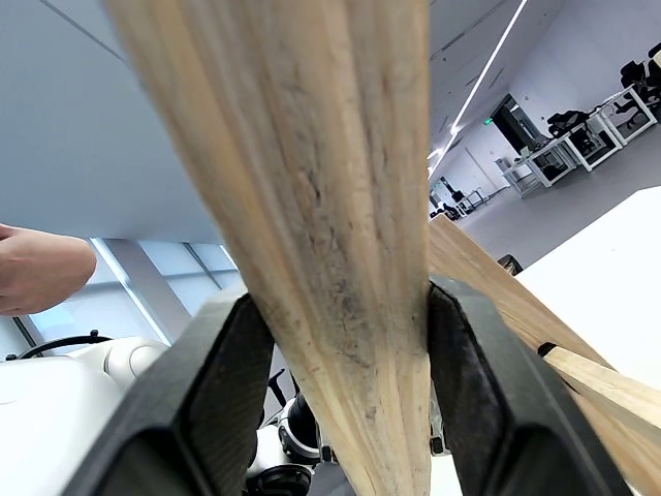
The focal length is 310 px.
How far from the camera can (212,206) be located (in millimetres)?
61

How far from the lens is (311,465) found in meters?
0.353

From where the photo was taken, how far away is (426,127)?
61mm

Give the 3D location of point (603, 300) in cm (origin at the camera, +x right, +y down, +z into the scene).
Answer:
(36.6, 5.1, 43.5)

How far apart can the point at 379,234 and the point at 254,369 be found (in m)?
0.044

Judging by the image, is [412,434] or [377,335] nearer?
[377,335]

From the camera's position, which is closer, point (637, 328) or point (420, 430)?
point (420, 430)

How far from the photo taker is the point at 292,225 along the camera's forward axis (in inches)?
2.41

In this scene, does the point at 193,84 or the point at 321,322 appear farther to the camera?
the point at 321,322

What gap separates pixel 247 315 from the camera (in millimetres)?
73

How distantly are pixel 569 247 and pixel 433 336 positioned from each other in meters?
0.757

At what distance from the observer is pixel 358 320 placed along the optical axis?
74 millimetres

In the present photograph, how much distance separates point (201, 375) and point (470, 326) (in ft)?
0.170

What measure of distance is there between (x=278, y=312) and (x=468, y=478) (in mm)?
52

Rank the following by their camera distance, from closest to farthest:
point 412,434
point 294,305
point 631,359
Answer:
1. point 294,305
2. point 412,434
3. point 631,359

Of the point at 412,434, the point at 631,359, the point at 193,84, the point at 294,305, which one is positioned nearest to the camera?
the point at 193,84

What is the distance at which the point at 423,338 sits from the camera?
3.35 inches

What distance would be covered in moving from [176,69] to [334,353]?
0.216 ft

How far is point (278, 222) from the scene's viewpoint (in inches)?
2.39

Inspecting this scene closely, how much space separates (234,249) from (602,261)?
0.650 meters

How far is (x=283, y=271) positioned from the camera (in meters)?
0.066

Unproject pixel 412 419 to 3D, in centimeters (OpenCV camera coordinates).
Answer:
(2.4, 5.2, 10.5)

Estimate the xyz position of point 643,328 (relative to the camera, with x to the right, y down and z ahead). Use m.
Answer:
(0.337, 0.071, 0.343)
